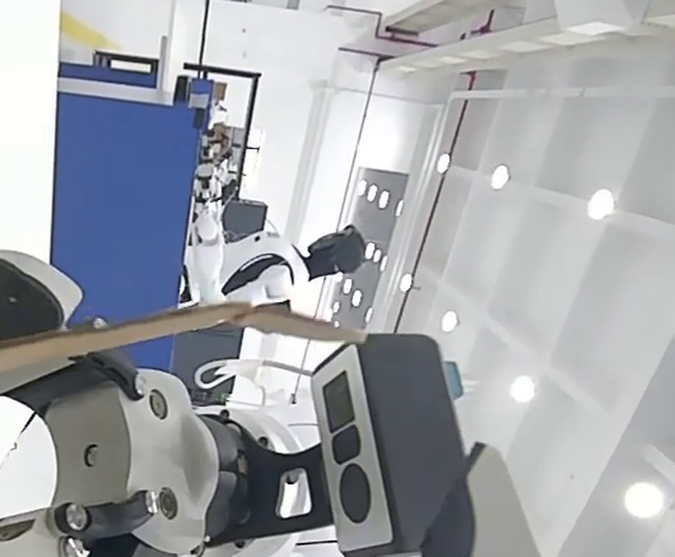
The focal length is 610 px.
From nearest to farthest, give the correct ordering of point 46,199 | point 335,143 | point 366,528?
1. point 366,528
2. point 46,199
3. point 335,143

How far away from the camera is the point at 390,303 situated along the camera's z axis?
7.917 meters

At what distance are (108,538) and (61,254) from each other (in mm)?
954

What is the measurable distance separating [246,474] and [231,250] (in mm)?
2289

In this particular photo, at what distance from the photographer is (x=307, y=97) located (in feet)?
24.557

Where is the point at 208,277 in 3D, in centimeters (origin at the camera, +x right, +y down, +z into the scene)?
(-46.1, -1.7, 228.3)

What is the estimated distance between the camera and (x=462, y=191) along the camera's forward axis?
25.162 ft

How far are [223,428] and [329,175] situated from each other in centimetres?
749.5

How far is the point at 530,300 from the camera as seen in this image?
659.7 cm

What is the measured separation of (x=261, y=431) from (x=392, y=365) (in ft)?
0.353

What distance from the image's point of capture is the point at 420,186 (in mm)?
7908

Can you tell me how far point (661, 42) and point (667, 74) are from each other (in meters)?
0.317

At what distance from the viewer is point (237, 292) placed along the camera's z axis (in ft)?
7.768

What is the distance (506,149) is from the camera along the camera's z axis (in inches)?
291.57

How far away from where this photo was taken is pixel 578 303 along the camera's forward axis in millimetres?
6036

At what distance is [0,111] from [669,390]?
18.458ft

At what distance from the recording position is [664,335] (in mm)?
5338

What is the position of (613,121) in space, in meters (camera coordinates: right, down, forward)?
(2.267, -1.270, 6.349)

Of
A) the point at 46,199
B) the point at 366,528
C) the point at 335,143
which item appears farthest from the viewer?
the point at 335,143

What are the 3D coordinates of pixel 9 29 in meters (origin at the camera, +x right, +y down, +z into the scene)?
(-0.211, -0.168, 0.399)

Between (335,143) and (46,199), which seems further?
(335,143)

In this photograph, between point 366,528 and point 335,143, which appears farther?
point 335,143
